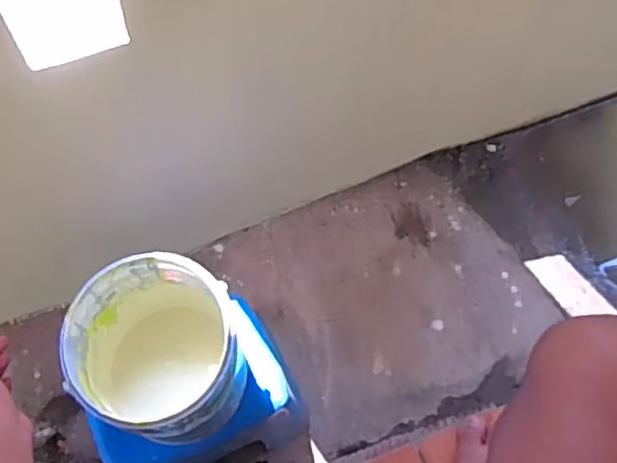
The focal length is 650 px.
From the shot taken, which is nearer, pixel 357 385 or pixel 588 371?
pixel 588 371

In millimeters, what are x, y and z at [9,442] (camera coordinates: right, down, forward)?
(-272, 193, 567)

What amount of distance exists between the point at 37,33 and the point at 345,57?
367 millimetres

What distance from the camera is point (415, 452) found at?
91.3cm

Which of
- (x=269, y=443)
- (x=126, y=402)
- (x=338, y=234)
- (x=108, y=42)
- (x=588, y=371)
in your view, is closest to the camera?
(x=588, y=371)

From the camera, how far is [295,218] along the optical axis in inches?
41.73

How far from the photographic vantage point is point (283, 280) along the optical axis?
1022 mm

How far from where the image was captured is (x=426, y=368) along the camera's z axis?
0.972 meters

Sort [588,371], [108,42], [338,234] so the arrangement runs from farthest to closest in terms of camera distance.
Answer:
[338,234] → [108,42] → [588,371]

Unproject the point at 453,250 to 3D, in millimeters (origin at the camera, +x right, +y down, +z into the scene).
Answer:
(222, 29, 1040)

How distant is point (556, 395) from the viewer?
19.46 inches

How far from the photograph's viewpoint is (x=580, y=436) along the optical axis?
1.560ft

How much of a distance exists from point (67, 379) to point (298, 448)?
1.304 ft

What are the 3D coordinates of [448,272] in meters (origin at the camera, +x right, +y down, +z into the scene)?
(0.211, 0.061, 1.025)

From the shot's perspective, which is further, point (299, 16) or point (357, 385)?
point (357, 385)

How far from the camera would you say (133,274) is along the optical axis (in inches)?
27.80

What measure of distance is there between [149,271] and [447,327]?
0.480m

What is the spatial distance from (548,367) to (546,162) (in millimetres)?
705

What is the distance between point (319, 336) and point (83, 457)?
38.4cm

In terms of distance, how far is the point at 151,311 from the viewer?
0.805m

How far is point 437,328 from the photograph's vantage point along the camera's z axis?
3.258 feet

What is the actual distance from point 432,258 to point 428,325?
4.23 inches

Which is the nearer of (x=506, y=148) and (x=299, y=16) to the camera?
(x=299, y=16)
